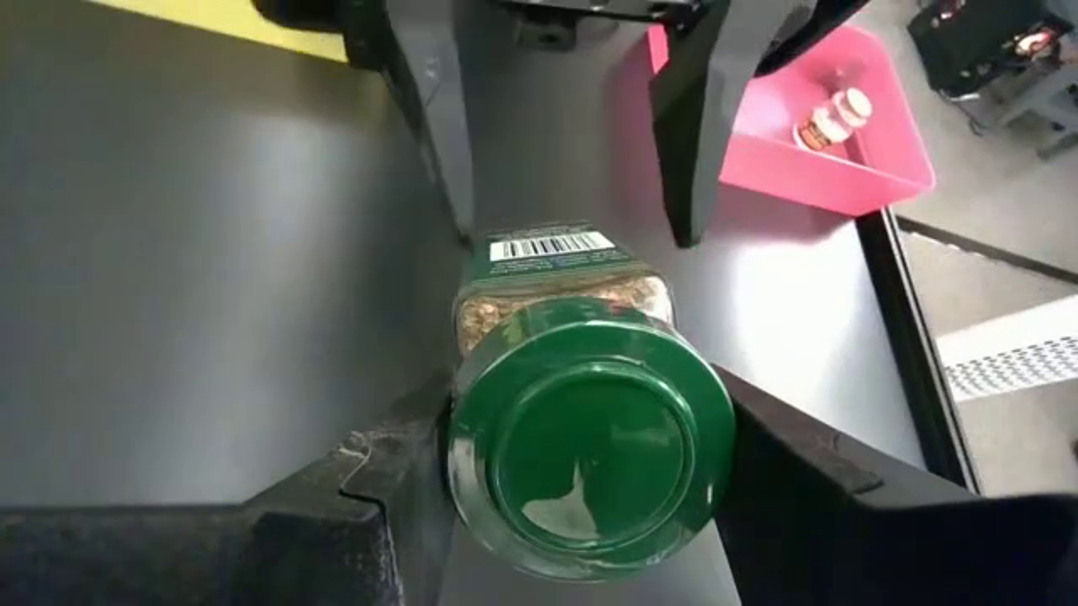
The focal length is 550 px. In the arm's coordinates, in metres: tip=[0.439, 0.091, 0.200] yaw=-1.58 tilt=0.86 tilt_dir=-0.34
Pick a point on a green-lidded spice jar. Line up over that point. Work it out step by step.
Green-lidded spice jar: at (593, 418)
Spot straight below the gripper: (589, 394)
Error right in the image: about -0.013 m
Error up in the image: about -0.011 m
Image right, in the arm's axes = (cos(yaw), sin(yaw)) = (cos(-1.58), sin(-1.58)) = (-0.009, -1.000)
Image up, in the arm's axes = (-sin(yaw), cos(yaw)) = (1.000, -0.009)
Move = error right * image right + error up * image up = -0.013 * (-0.009, -1.000) + (-0.011) * (1.000, -0.009) = (-0.011, 0.013) m
Goal = tip + move = (0.439, 0.091) + (-0.011, 0.013) = (0.428, 0.104) m
Length of the move = sqrt((-0.011)^2 + 0.013^2) = 0.017 m
Already lined up (within 0.02 m)? 0.017 < 0.02, so yes
